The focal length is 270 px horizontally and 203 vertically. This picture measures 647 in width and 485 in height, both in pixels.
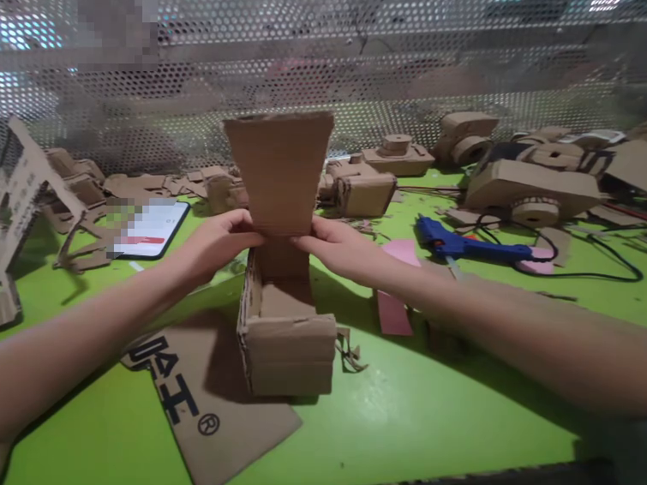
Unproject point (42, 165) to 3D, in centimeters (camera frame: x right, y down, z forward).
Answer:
(-32.8, -12.1, 24.1)

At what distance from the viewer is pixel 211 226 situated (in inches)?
9.71

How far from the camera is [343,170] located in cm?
45.1

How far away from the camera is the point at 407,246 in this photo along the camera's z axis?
1.317 feet

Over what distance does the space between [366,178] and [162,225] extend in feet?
1.046

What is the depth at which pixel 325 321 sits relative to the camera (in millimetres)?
176

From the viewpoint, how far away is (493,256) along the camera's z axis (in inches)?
15.91

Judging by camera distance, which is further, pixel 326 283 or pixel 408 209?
pixel 408 209

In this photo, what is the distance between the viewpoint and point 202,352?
0.243m

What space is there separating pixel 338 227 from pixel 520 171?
0.343m

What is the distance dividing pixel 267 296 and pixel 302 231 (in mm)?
106

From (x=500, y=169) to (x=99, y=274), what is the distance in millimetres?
599

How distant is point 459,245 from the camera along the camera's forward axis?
0.398 metres

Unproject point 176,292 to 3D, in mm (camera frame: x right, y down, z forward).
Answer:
(-129, 61, 217)

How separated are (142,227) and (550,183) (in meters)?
0.598

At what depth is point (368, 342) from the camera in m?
0.288

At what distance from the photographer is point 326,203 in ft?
1.607

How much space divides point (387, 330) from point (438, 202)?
34.6 centimetres

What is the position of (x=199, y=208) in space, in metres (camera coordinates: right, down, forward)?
(-0.219, -0.080, 0.441)
